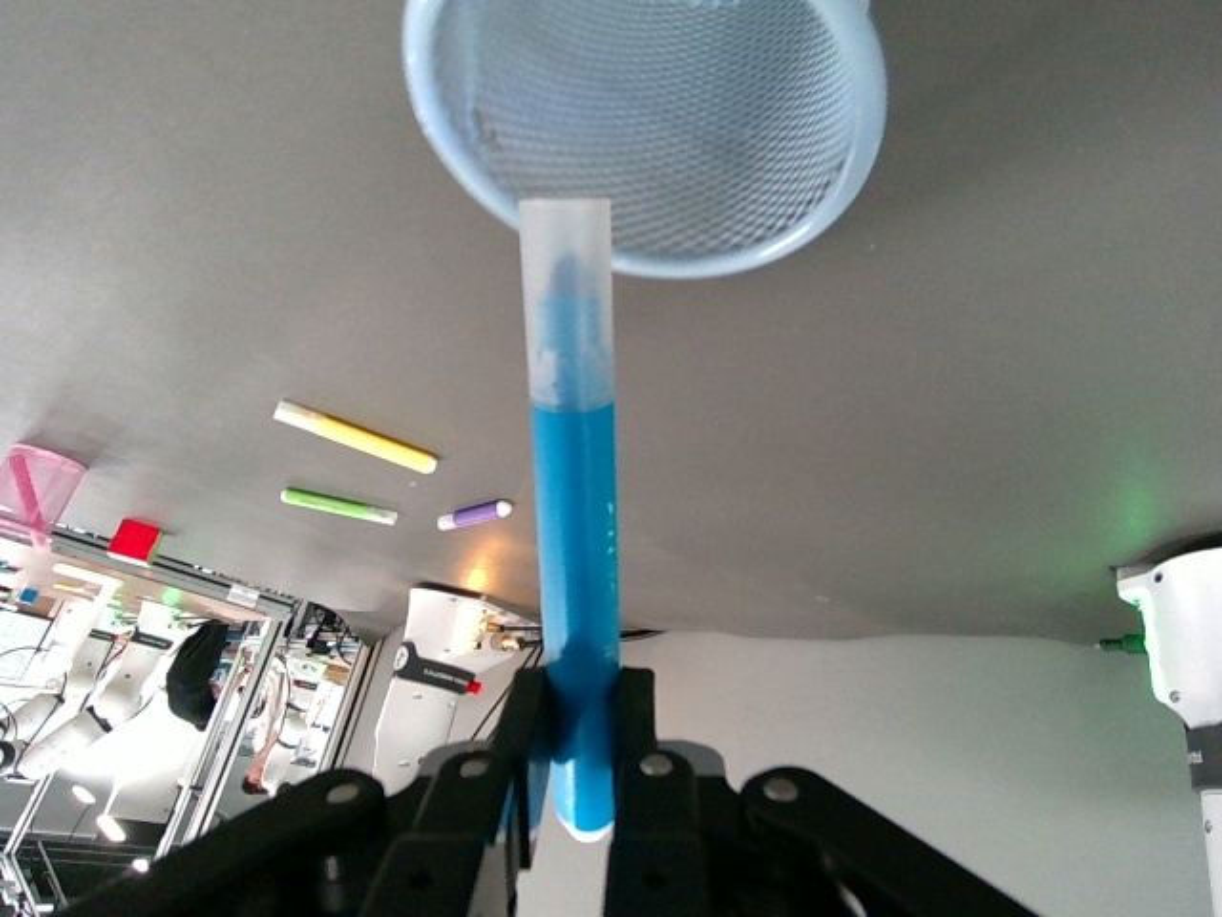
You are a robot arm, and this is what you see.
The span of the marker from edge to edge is 16 mm.
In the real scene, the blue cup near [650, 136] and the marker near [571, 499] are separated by 92 mm, point to point.
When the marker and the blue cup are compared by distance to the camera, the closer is the marker.
